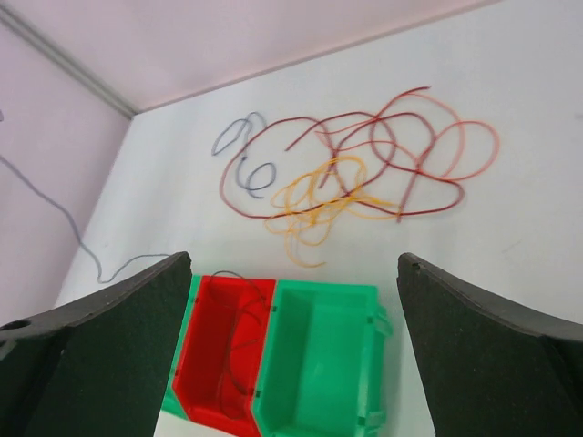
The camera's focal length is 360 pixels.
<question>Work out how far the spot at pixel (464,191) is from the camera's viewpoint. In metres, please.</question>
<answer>0.435</answer>
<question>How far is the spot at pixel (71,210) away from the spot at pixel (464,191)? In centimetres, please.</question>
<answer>84.7</answer>
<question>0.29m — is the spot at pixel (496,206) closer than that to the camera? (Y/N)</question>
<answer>N</answer>
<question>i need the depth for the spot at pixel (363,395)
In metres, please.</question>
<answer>0.321</answer>
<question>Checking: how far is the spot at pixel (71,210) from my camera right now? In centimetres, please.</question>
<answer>84.3</answer>
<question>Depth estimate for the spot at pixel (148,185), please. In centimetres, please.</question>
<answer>77.6</answer>
